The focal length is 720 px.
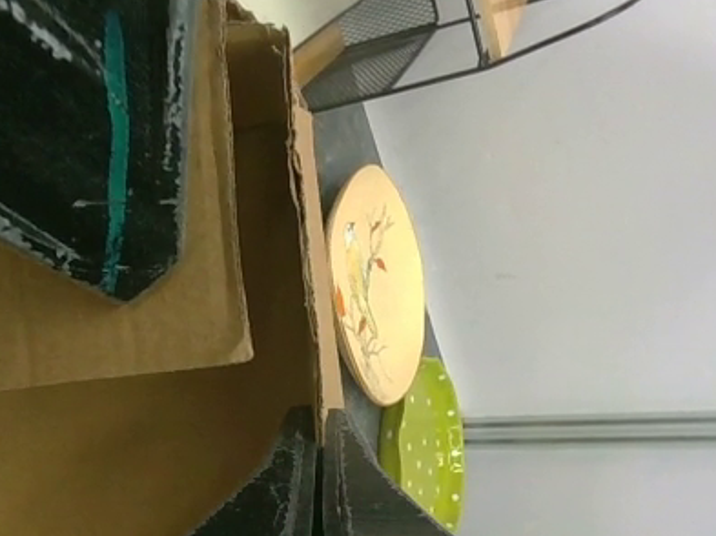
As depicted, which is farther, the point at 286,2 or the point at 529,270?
the point at 529,270

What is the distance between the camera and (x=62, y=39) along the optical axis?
0.076 m

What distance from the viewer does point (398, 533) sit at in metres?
0.080

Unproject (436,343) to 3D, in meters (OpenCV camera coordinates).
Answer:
(0.091, 0.089, 0.831)

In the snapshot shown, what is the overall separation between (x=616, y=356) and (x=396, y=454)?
313 mm

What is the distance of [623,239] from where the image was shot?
71.4cm

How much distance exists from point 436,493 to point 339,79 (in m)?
0.423

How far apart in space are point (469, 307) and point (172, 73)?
0.743 m

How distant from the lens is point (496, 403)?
873mm

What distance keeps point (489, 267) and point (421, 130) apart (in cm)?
16.6

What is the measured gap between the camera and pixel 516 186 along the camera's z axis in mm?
718

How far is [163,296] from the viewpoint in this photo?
4.42 inches

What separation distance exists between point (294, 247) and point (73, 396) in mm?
68

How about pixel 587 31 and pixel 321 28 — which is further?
pixel 587 31

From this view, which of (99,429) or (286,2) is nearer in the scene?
(99,429)

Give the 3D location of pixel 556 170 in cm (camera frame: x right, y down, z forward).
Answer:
(18.9, -9.2, 69.7)

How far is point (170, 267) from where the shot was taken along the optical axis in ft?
0.351

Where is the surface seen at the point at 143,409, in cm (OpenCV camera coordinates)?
(-5.1, 3.4, 16.6)

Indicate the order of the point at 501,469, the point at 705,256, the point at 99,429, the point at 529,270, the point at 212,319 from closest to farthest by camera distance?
the point at 212,319
the point at 99,429
the point at 705,256
the point at 529,270
the point at 501,469

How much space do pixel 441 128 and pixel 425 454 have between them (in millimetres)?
322

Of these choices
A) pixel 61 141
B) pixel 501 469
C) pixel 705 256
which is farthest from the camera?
pixel 501 469

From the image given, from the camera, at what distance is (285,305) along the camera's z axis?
0.506 feet

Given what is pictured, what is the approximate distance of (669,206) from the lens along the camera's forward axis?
683 mm
